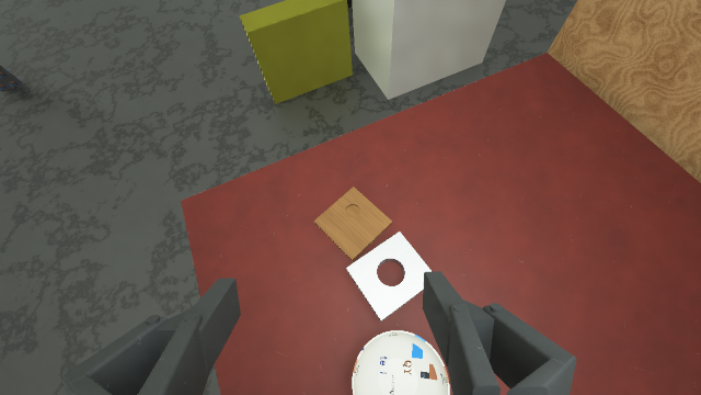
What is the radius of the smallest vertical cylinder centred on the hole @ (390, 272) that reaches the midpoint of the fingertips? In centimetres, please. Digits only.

8

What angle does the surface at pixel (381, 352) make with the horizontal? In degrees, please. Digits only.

34

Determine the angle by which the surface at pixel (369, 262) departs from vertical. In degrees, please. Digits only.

90

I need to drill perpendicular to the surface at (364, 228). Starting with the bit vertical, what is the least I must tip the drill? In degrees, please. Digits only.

0

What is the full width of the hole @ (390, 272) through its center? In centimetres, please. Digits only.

4

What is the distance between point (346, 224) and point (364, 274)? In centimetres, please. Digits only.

8

